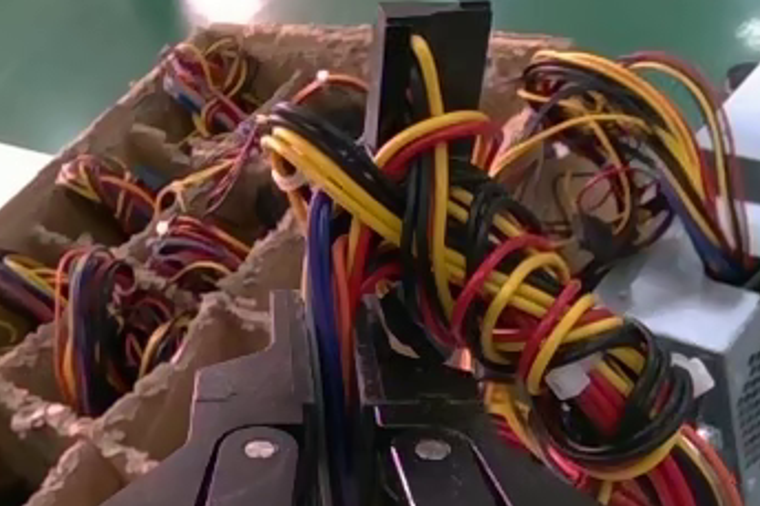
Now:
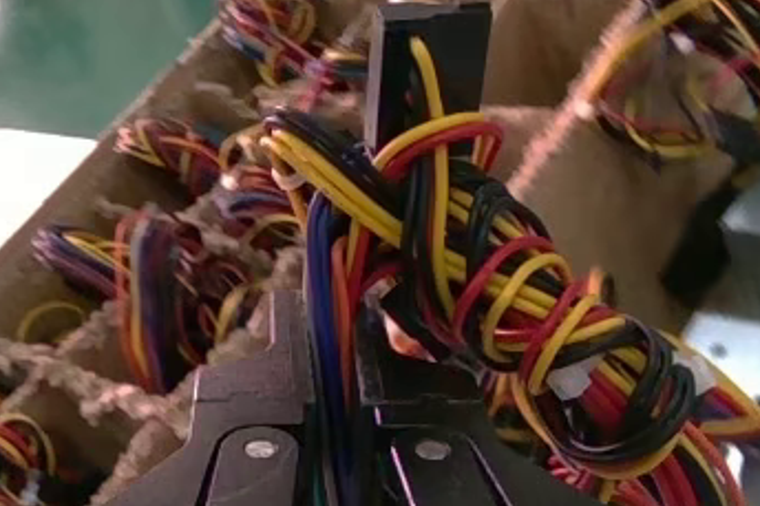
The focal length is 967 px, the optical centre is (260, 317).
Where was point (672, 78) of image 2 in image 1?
[552, 176]
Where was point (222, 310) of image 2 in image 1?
[147, 343]
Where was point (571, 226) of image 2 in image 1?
hidden
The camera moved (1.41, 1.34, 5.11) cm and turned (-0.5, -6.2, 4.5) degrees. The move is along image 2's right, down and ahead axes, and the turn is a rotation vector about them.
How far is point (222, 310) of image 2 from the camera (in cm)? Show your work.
Same point in image 1: (147, 343)
Lens distortion: small
Without the rotation = (147, 343) rotated by (0.5, 6.2, -4.5) degrees = (254, 339)
Disparity in x = 254 - 222 = 32 px
Pixels from centre = 254 - 260 = -6 px
Depth = (focal length * move right - pixels from centre * move ahead) / disparity = (967 * 1.41 - (-6) * 5.11) / 32 = (1363.47 - (-30.66)) / 32 = 1394.13 / 32 = 43.6 cm
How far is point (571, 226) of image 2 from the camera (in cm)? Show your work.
Same point in image 1: hidden, so can't triangulate
Estimated depth ≈ 36.4 cm
